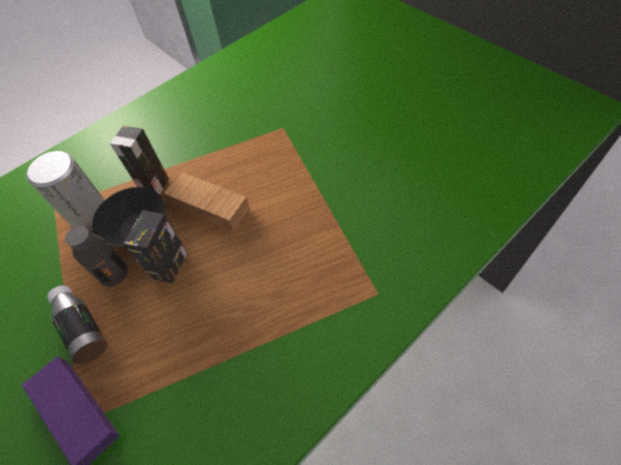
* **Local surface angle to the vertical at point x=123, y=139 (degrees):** 90
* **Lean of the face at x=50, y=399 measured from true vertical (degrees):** 90
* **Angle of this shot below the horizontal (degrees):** 57
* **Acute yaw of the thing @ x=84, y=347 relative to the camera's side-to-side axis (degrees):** 51
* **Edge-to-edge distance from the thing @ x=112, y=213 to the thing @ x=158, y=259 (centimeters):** 1.3
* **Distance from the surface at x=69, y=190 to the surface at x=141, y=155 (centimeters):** 11.1
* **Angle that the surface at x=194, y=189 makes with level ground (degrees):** 0
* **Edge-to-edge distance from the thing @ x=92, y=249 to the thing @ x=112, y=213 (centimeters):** 0.5
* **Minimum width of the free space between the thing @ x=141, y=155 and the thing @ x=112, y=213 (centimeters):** 1.1
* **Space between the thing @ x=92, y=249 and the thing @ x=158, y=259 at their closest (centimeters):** 4.2
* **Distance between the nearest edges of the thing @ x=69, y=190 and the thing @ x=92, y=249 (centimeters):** 7.0
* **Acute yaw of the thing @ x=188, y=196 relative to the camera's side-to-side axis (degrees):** 27
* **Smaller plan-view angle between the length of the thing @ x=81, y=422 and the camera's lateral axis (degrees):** 44
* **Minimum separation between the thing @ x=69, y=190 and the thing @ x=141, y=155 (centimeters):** 5.3
